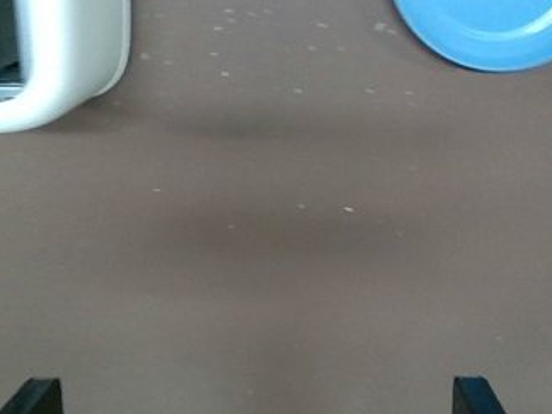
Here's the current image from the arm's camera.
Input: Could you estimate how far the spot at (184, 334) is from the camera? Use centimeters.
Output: The distance between the lens and the spot at (184, 334) is 66.1cm.
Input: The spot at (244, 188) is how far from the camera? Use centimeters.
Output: Measured from the camera, the spot at (244, 188) is 60.6cm away.
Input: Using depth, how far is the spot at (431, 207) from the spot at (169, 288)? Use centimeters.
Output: In the real scene, the spot at (431, 207) and the spot at (169, 288) are separated by 25.9cm, point to point.
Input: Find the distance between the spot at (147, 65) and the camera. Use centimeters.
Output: The camera is separated from the spot at (147, 65) by 56.7cm.
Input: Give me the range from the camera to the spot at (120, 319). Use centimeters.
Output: From the lens, the spot at (120, 319) is about 65.6cm away.
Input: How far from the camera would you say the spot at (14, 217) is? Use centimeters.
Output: Measured from the camera, the spot at (14, 217) is 61.9cm away.
